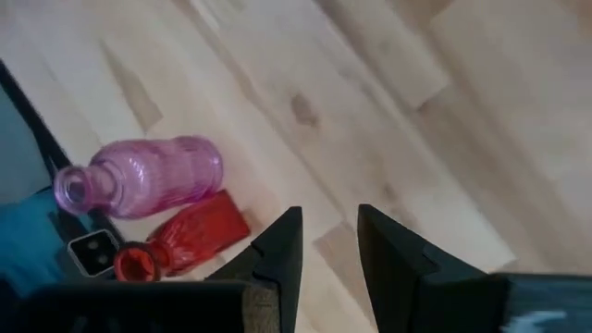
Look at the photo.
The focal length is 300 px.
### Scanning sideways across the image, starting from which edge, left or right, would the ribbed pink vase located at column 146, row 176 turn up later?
right

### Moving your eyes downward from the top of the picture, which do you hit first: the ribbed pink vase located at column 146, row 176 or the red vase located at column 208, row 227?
the ribbed pink vase

